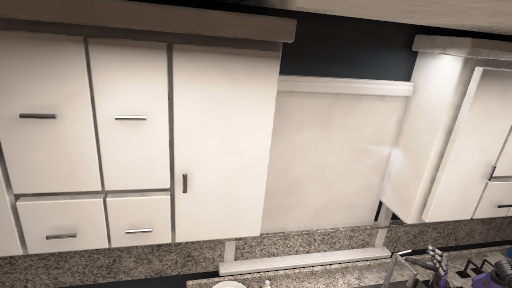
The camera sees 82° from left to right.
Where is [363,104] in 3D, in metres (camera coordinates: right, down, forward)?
(0.713, -0.262, 1.944)

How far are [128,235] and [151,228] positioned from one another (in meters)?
0.14

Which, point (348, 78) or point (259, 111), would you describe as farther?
point (348, 78)

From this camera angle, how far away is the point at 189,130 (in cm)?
132.6

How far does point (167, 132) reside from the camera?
4.289 feet

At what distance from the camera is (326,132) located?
1.96m

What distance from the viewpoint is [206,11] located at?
1189mm

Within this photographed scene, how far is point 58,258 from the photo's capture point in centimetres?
186.5

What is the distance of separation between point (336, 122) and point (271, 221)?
85.0 cm

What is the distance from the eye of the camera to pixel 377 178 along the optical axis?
7.275ft

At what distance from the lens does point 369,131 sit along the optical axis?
80.20 inches

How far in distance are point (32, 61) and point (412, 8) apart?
1384 mm

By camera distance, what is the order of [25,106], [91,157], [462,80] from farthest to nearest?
[462,80], [91,157], [25,106]

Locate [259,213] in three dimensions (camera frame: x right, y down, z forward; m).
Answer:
(0.019, 0.378, 1.592)

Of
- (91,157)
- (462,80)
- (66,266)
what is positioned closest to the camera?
(91,157)

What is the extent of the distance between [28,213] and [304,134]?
151.9 centimetres

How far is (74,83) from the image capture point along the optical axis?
3.769ft

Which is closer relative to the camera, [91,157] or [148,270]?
[91,157]

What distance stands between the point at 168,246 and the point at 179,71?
4.319 ft

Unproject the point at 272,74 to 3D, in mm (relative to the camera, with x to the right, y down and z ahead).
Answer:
(74, -311, 1312)

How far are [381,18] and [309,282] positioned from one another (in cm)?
182.8

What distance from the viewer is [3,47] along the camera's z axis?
1053mm

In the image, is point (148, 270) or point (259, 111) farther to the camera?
point (148, 270)
